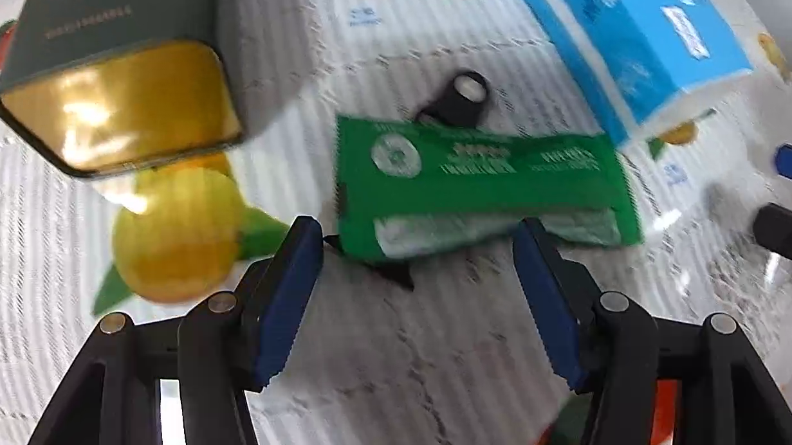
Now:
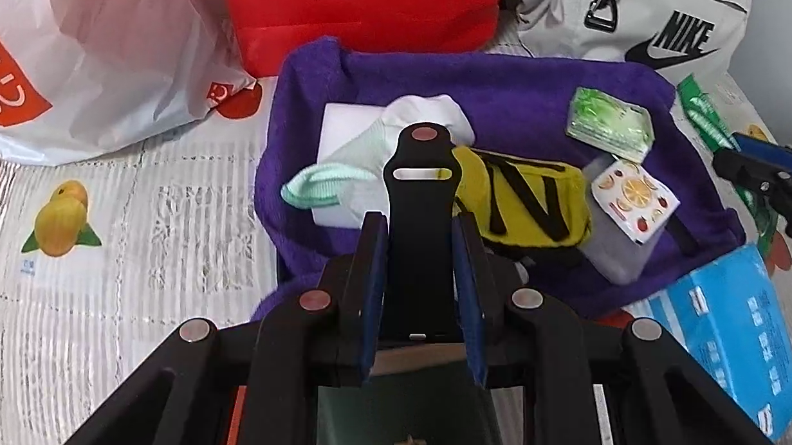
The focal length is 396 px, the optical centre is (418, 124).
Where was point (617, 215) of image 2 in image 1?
out of view
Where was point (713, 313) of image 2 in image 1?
out of view
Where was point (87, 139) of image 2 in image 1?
out of view
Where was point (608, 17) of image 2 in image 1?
out of view
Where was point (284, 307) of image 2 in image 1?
on the gripper
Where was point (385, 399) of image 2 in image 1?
out of view
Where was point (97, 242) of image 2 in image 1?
out of view
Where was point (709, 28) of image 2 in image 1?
out of view
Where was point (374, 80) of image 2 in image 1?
out of view
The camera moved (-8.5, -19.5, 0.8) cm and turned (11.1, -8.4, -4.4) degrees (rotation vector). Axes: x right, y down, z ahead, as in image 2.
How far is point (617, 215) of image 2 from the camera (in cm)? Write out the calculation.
Match in image 1: out of view, so can't triangulate
Depth ~ 26.5 cm
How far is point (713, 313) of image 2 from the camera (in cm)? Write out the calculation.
Match in image 1: out of view, so can't triangulate
Depth ~ 17.3 cm
